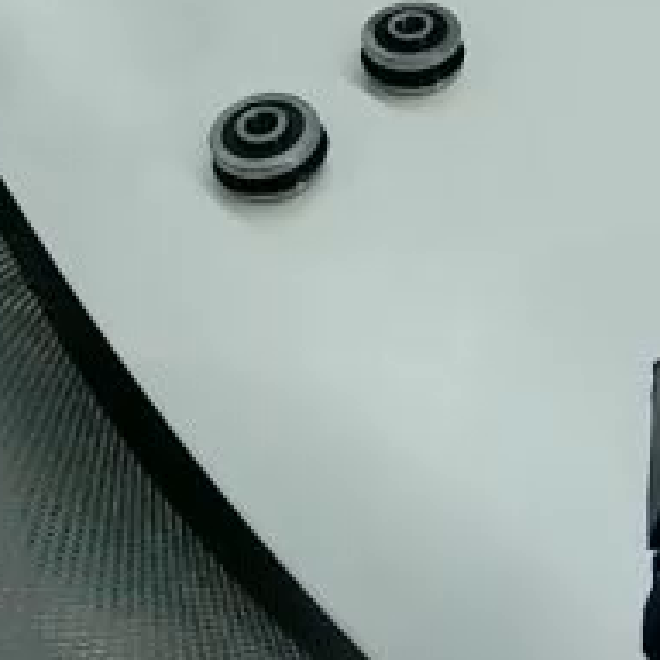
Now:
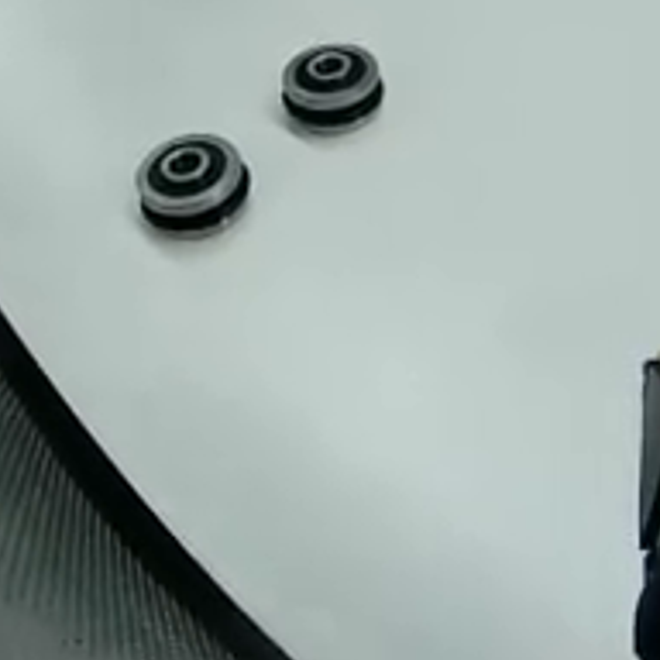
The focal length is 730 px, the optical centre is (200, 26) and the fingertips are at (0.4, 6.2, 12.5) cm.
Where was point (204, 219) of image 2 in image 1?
[279, 182]
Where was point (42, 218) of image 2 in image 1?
[109, 178]
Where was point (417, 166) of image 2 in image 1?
[493, 133]
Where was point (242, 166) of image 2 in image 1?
[319, 128]
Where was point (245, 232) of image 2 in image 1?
[321, 197]
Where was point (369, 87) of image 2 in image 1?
[451, 48]
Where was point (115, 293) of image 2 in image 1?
[185, 258]
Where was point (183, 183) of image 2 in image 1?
[259, 145]
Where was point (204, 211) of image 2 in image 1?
[279, 175]
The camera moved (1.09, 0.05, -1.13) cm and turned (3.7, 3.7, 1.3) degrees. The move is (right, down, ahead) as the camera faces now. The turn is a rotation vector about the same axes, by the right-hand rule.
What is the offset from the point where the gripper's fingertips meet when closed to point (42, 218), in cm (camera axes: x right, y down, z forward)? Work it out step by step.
In image 1: (109, 178)
Lens distortion: too large to triangulate
Depth by eye ≈ 30.0 cm
Right of the camera ≈ -6.8 cm
Down from the camera ≈ 8.2 cm
Offset = (right, down, depth) − fingertips = (-6.8, 8.2, 30.0) − (0.4, 6.2, 12.5) = (-7.2, 2.0, 17.5) cm
Between the fingers? no
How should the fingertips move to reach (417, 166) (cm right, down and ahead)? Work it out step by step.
In image 1: (493, 133)
Lens distortion: too large to triangulate
Depth by eye ≈ 27.6 cm
Right of the camera ≈ 8.6 cm
Down from the camera ≈ 5.5 cm
Offset = (right, down, depth) − fingertips = (8.6, 5.5, 27.6) − (0.4, 6.2, 12.5) = (8.2, -0.7, 15.1) cm
Between the fingers? no
